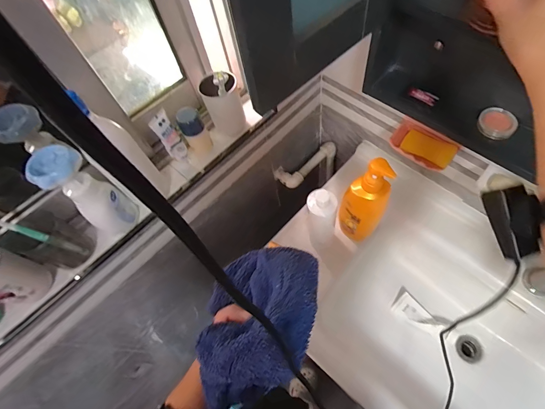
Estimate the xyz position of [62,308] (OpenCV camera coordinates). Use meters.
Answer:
(-0.383, 0.192, 0.592)

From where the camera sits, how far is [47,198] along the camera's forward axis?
565mm

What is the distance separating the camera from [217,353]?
1.031 ft

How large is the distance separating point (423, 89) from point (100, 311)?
783mm

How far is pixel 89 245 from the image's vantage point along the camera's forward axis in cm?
59.5

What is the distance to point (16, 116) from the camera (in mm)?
527

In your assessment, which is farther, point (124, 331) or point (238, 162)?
point (124, 331)

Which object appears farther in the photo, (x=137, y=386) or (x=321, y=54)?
(x=137, y=386)

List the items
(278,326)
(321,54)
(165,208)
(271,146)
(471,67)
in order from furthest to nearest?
(271,146) > (471,67) > (321,54) > (278,326) > (165,208)

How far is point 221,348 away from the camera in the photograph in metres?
0.311

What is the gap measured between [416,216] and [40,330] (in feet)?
2.724

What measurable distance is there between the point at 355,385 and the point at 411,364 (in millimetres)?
144

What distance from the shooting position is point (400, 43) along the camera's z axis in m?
0.516

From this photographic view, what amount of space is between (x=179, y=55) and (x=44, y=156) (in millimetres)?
318

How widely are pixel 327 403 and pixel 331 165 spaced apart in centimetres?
97.4

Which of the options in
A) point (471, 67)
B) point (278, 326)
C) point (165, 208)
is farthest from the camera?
point (471, 67)

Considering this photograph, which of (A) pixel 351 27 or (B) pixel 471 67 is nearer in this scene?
(A) pixel 351 27

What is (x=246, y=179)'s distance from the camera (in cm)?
80.4

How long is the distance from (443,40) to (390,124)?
0.245m

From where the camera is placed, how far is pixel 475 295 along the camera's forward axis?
2.393ft

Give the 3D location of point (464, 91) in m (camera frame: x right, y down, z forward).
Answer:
(0.330, -0.192, 0.500)

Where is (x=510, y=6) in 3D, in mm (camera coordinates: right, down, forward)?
(215, -178, 260)

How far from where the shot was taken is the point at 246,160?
0.746 metres
